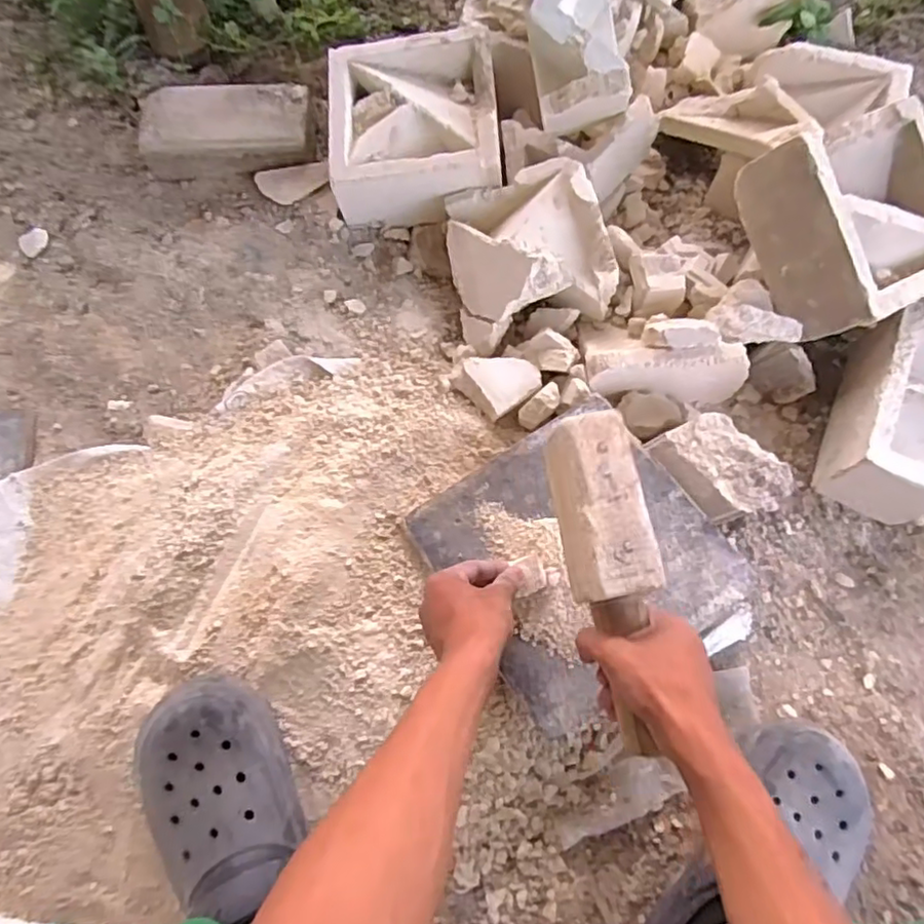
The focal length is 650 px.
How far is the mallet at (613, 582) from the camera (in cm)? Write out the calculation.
Endpoints: (578, 414), (654, 756)
Real size ≈ 26.1 cm
Size in pixels = √((654 - 578)² + (756 - 414)²) = 350 px
Distance from the camera = focal length · real size / size in pixels = 650 · 26.1 / 350 = 48.5 cm
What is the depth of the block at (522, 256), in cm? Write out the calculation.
Endpoints: (451, 279), (606, 230)
Real size ≈ 18.5 cm
Size in pixels = √((606 - 451)² + (279 - 230)²) = 163 px
Distance from the camera = focal length · real size / size in pixels = 650 · 18.5 / 163 = 73.8 cm
